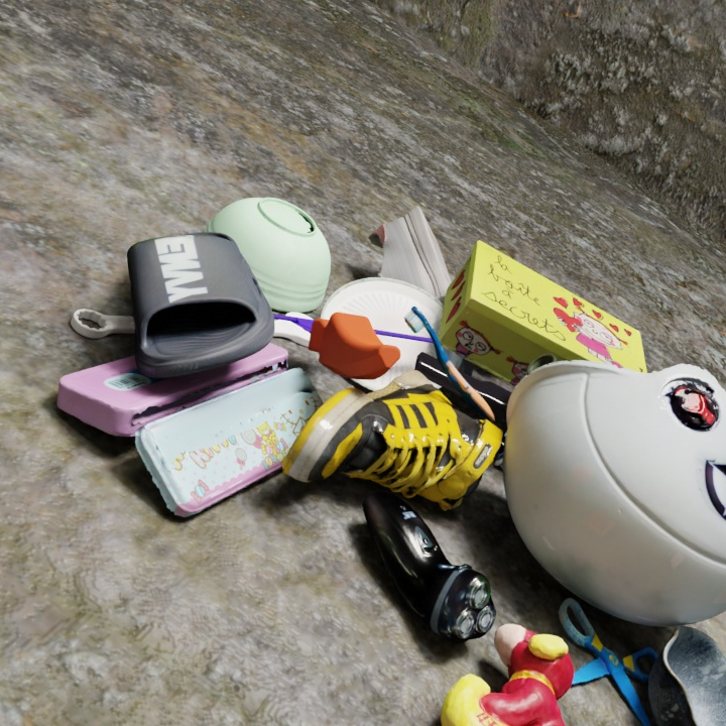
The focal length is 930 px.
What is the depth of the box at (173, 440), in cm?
74.1
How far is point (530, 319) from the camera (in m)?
0.95
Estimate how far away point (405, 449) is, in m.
0.74
